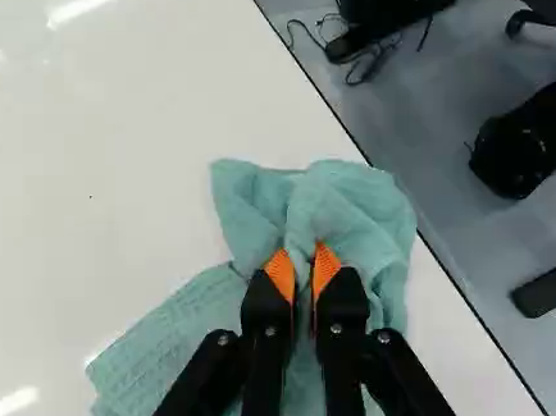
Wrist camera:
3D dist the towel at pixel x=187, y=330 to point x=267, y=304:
0.10m.
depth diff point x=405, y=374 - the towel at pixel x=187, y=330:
-0.10m.
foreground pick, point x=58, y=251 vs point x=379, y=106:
Point x=58, y=251.
